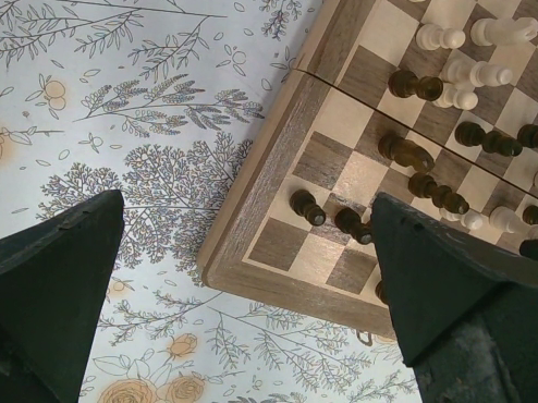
What's the sideways correction so the jaws line up with the chessmen at (404, 84)?
1. right: 3.7 inches
2. left: 3.7 inches
-> 1.
What's the sideways correction so the jaws line up with the board at (261, 253)?
-> right: 0.4 inches
Quick check: fingertips to the chessmen at (404, 84), along the approach axis, how far?
1. 4.3 inches
2. 2.3 inches
-> 1.
Is the board at (261, 253) beyond where the jaws end up after a 0.9 inches advance along their pointing direction?
1. Yes
2. No
-> 1.
